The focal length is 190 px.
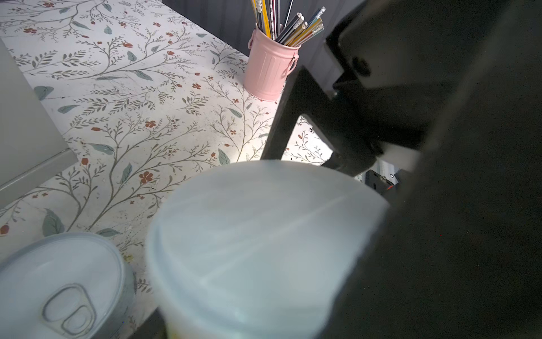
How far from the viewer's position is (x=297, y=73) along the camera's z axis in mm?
96

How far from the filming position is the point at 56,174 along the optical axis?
0.213 meters

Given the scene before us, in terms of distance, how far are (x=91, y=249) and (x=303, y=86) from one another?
0.185 m

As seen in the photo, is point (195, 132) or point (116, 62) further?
point (116, 62)

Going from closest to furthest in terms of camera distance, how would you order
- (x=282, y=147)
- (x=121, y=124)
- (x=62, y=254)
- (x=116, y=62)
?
(x=282, y=147) → (x=62, y=254) → (x=121, y=124) → (x=116, y=62)

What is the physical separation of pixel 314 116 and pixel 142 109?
1.007 ft

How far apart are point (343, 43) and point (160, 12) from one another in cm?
61.2

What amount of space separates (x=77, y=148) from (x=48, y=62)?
0.543ft

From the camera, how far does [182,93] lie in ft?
1.157

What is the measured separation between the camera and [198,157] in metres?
0.289

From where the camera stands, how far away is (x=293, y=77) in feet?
0.319

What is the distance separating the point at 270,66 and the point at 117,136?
0.919 feet

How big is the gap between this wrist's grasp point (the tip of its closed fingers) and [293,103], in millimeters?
84

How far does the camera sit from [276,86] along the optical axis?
0.414 meters

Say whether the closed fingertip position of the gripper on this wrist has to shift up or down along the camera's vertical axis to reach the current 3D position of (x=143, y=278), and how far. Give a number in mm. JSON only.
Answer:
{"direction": "down", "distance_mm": 52}

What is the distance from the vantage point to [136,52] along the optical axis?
0.367 metres

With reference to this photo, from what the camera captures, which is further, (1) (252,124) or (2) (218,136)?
(1) (252,124)

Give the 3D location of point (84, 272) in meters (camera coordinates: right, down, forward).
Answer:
(-0.133, 0.069, 0.136)

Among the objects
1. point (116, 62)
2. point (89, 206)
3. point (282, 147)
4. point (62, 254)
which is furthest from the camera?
point (116, 62)

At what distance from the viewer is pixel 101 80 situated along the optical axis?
0.304 m

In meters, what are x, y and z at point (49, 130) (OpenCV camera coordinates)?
(-0.217, -0.035, 0.186)

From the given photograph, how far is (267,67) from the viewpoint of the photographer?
1.238ft

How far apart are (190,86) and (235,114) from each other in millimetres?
101

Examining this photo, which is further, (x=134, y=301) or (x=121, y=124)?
(x=121, y=124)

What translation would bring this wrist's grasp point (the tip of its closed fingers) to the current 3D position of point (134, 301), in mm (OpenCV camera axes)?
(-129, 67, 86)

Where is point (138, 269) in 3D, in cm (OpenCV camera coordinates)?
(-13.5, 9.5, 19.4)

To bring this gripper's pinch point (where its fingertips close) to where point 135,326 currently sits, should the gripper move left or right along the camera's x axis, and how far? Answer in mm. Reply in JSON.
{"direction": "left", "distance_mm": 122}
